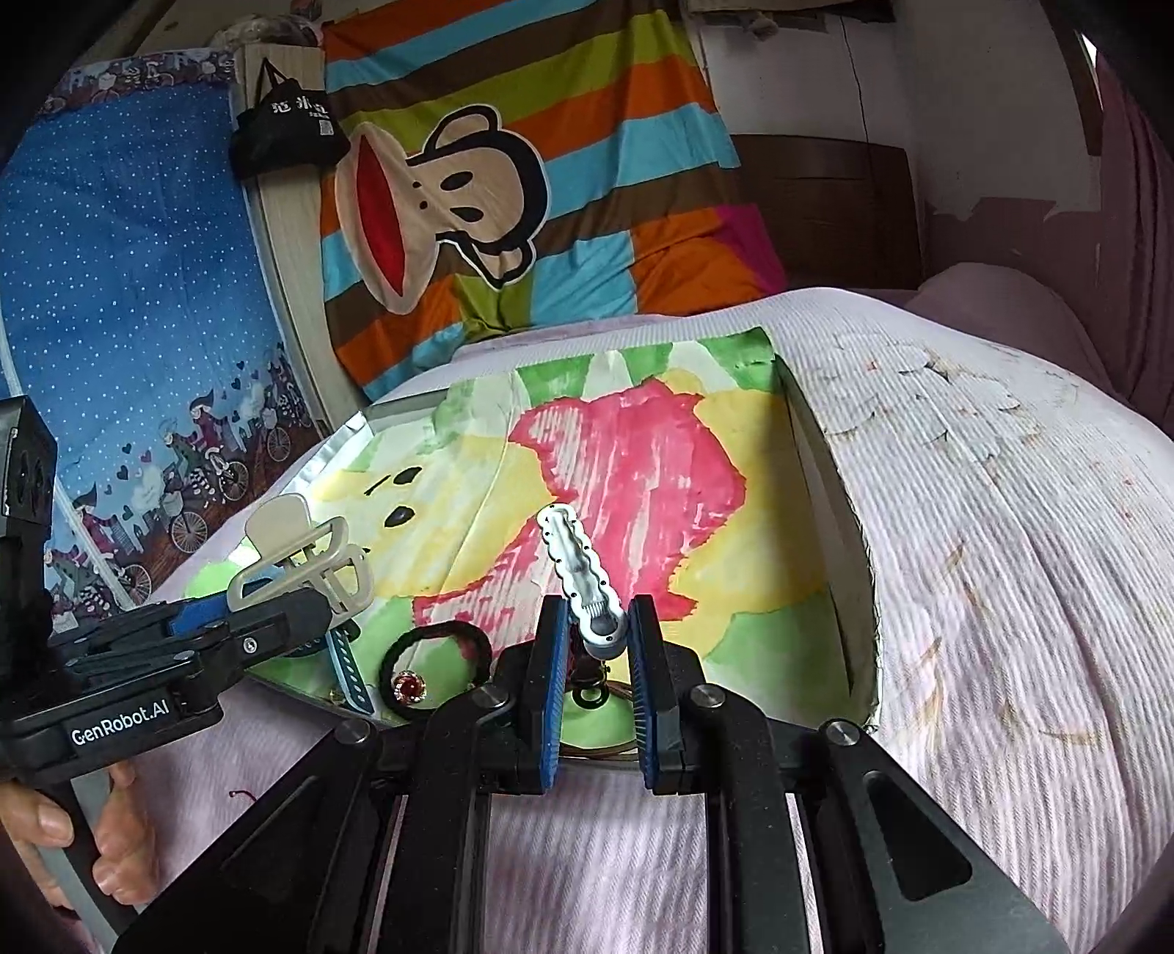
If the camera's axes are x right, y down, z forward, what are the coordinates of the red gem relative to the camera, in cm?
(-7.7, 8.2, 16.7)
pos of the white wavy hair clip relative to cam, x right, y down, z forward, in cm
(-0.3, 2.1, 12.0)
